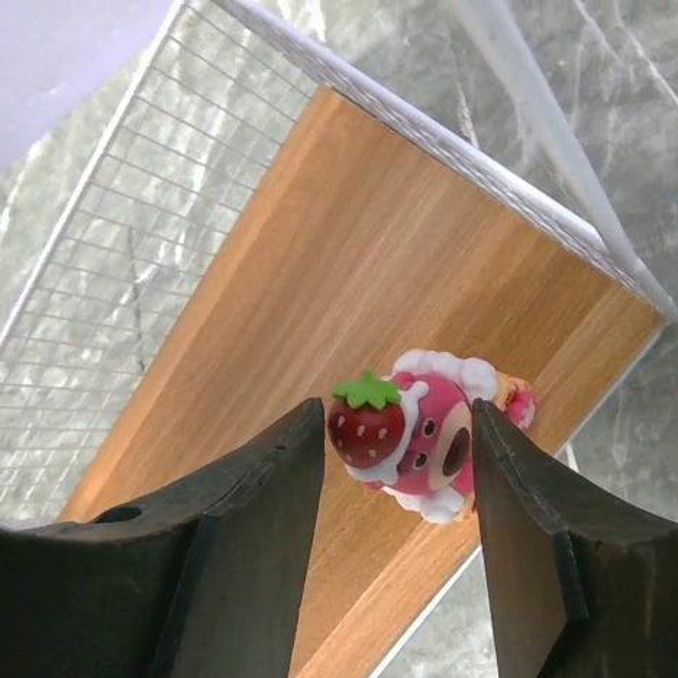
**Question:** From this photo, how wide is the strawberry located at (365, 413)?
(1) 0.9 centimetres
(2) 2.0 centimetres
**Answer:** (2)

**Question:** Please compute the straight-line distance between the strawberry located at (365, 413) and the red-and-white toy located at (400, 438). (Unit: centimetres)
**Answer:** 1.2 centimetres

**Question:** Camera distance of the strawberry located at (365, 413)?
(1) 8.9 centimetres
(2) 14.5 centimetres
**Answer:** (2)

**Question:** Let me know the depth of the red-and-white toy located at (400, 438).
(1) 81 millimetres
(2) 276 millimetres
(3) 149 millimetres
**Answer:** (3)

